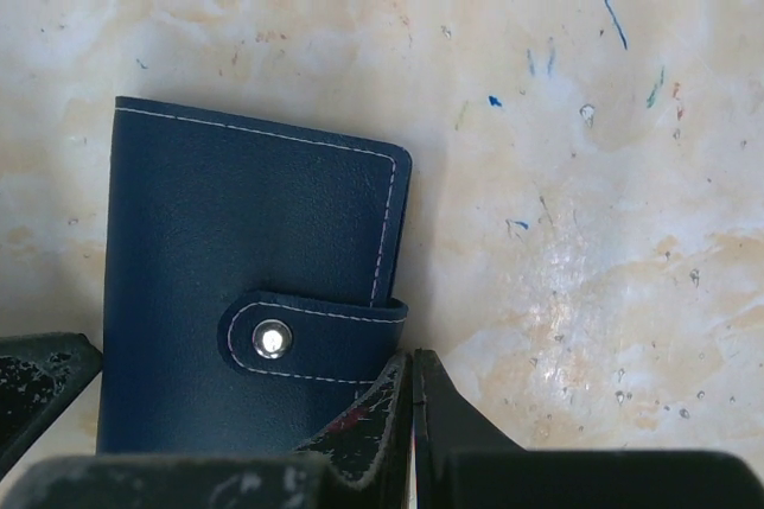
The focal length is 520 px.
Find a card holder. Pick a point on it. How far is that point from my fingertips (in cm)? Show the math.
Where the fingertips would meet: pixel (416, 359), depth ≈ 14.9 cm
Card holder: pixel (256, 204), depth ≈ 12.7 cm
Ahead = object depth - fingertip depth = 12.7 - 14.9 = -2.2 cm
Right of the fingertips ≈ -3.9 cm
Down from the fingertips ≈ -4.1 cm
Total distance = sqrt(ahead^2 + right^2 + down^2) = sqrt((-2.2)^2 + (-3.9)^2 + (-4.1)^2) = 6.1 cm
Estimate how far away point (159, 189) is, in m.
0.127
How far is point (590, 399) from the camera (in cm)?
15.6
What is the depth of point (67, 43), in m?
0.135
